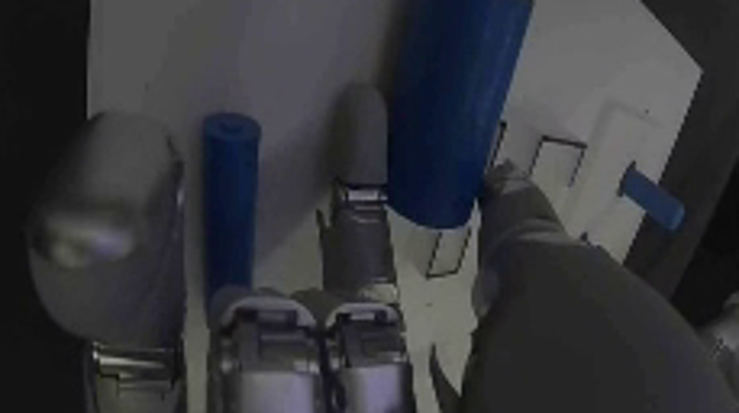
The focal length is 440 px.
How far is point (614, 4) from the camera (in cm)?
19.1
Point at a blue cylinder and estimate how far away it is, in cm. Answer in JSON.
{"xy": [466, 30], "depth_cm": 10.9}
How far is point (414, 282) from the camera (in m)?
0.19
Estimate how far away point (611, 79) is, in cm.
21.7
